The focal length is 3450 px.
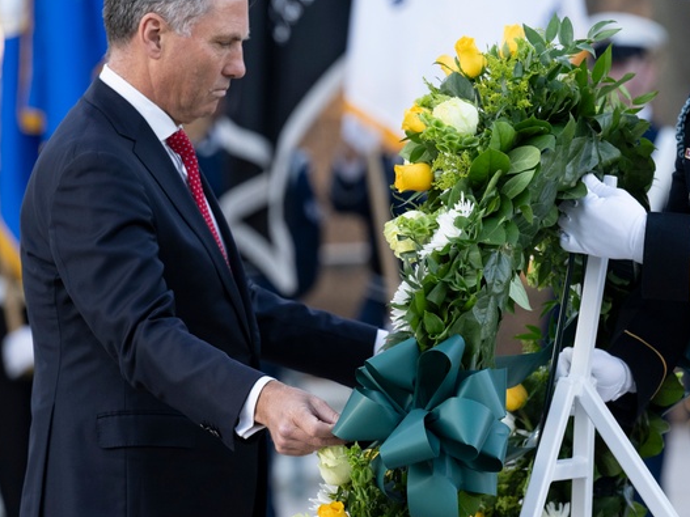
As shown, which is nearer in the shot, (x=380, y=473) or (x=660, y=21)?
(x=380, y=473)

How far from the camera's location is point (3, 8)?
1311 centimetres

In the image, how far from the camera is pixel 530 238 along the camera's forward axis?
6.26 metres

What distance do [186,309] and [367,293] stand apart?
38.7 feet

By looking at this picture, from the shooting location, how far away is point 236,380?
19.5ft

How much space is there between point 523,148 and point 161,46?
0.72m

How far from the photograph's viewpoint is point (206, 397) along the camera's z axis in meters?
5.93

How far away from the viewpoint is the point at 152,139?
6487 millimetres

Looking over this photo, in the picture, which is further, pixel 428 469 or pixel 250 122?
pixel 250 122

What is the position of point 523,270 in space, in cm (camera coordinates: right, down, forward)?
(33, 2, 640)

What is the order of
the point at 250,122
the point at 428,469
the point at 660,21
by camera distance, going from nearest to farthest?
the point at 428,469
the point at 250,122
the point at 660,21

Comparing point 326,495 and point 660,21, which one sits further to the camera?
point 660,21

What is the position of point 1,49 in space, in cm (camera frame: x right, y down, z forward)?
(-130, -80, 1315)

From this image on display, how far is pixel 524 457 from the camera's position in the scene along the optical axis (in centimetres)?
673

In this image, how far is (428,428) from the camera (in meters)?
5.87

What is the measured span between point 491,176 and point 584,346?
47cm

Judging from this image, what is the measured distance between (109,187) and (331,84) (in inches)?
296

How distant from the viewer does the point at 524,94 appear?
6.41 m

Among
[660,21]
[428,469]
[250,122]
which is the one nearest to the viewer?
[428,469]

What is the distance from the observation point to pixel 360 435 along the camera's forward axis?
5879 mm

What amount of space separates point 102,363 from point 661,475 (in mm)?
6503

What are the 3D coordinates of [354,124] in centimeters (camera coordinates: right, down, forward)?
(4, -52, 1336)

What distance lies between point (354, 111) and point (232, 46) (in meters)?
6.70
